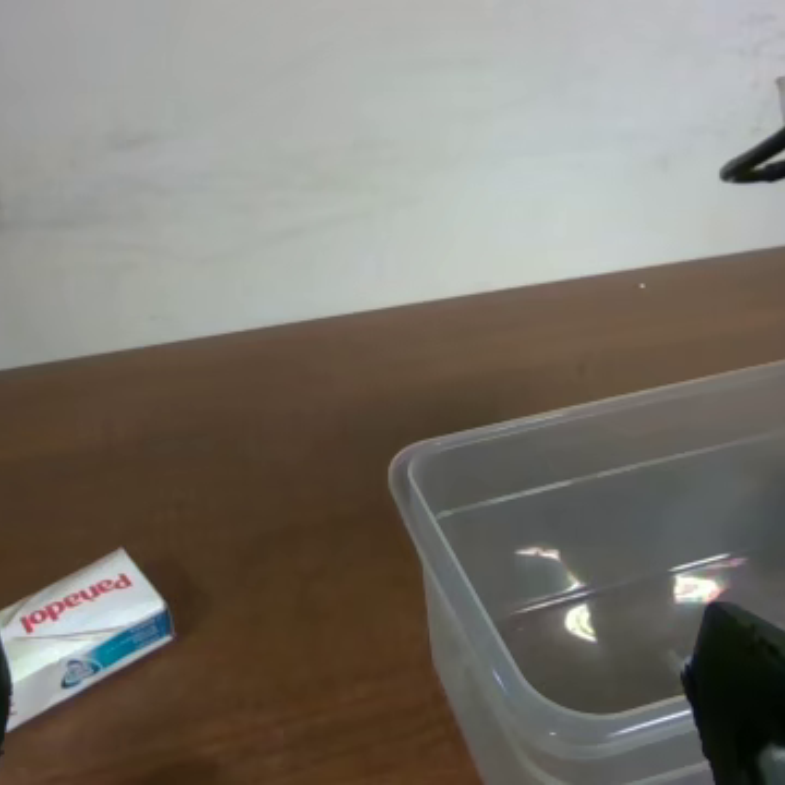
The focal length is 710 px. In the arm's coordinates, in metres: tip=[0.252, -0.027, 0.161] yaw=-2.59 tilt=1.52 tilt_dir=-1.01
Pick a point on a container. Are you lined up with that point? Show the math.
Container: at (602, 513)
Where the gripper would land if it went straight down: below the image
Offset right in the image ≈ 0.095 m
Offset up in the image ≈ 0.171 m
Image right, in the arm's axes = (cos(yaw), sin(yaw)) = (cos(-2.59), sin(-2.59)) = (-0.852, -0.524)
Image up, in the arm's axes = (-sin(yaw), cos(yaw)) = (0.524, -0.852)
Move = offset right * image right + offset up * image up = 0.095 * (-0.852, -0.524) + 0.171 * (0.524, -0.852) = (0.009, -0.195) m
New position = tip + move = (0.252, -0.027) + (0.009, -0.195) = (0.261, -0.222) m
Distance to move = sqrt(0.009^2 + (-0.195)^2) = 0.195 m
Lined up (within 0.02 m)? 0.195 >= 0.02, so no
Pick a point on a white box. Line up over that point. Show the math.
White box: at (94, 622)
Where the gripper would land if it went straight down: below the image
Offset right in the image ≈ -0.123 m
Offset up in the image ≈ 0.147 m
Image right, in the arm's axes = (cos(yaw), sin(yaw)) = (cos(-2.59), sin(-2.59)) = (-0.852, -0.524)
Image up, in the arm's axes = (-sin(yaw), cos(yaw)) = (0.524, -0.852)
Move = offset right * image right + offset up * image up = -0.123 * (-0.852, -0.524) + 0.147 * (0.524, -0.852) = (0.182, -0.061) m
New position = tip + move = (0.252, -0.027) + (0.182, -0.061) = (0.434, -0.088) m
Distance to move = sqrt(0.182^2 + (-0.061)^2) = 0.192 m
Lined up before moving (within 0.02 m)? 0.192 >= 0.02, so no
